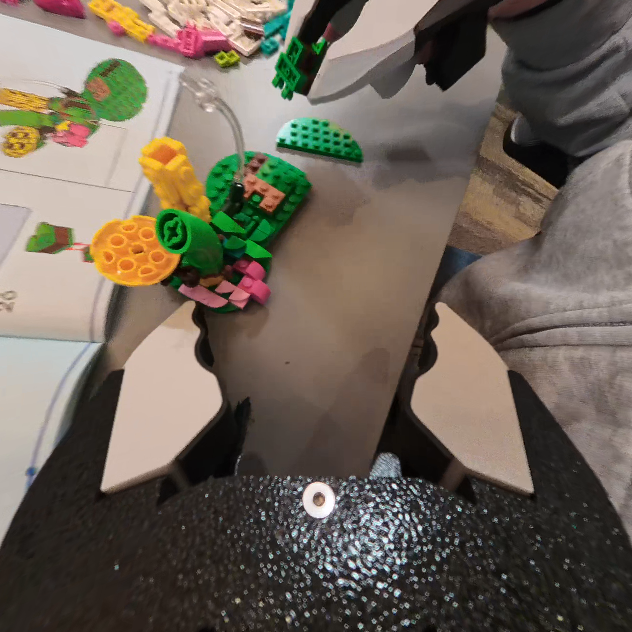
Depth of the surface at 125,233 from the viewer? About 4 inches
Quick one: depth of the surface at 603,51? About 7 inches
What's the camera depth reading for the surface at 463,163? About 9 inches
